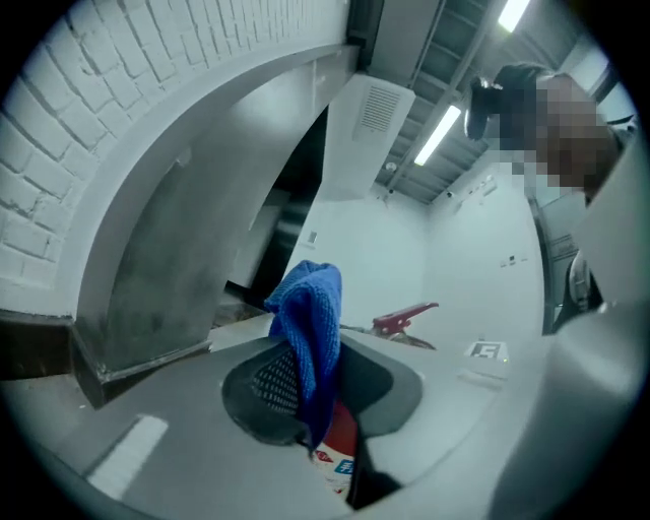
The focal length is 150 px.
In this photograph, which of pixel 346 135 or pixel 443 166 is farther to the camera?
pixel 443 166

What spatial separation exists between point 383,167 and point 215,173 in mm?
3293

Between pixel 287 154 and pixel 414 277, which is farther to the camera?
pixel 414 277

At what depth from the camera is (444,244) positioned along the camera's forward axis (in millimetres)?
2315

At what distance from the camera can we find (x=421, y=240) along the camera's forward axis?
2.84 m

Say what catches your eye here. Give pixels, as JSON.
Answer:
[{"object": "cloth", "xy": [311, 335]}]

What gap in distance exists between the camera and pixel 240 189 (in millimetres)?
421

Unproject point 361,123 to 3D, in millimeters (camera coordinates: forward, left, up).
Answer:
(1597, -526, 1758)

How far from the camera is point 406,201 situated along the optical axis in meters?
3.08

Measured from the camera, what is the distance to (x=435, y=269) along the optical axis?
239.5 centimetres

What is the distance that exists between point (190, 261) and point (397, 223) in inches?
128.78

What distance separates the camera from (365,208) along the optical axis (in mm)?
2950

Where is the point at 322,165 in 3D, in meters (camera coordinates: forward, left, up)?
(2.492, -0.027, 1.645)

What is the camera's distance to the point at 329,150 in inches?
85.07

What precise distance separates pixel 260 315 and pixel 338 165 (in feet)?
8.71

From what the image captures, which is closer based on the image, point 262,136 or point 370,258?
point 262,136

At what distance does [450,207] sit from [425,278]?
1462 mm

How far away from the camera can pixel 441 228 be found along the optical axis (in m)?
2.50
